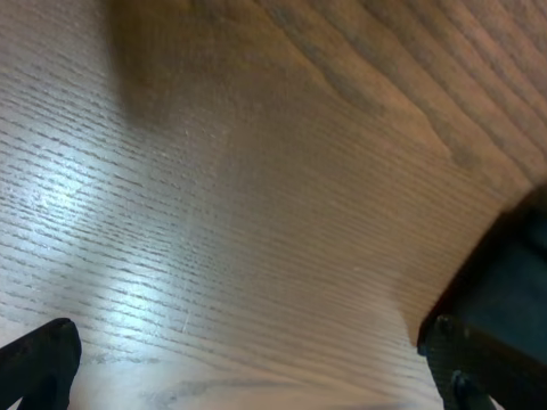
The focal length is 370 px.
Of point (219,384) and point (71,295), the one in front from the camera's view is point (71,295).
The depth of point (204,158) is 18 cm.
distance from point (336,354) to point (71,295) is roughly 18 cm
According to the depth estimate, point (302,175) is 20 cm from the camera.
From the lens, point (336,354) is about 26 cm away.
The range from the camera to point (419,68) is 19 cm.
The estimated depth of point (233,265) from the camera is 21 cm.
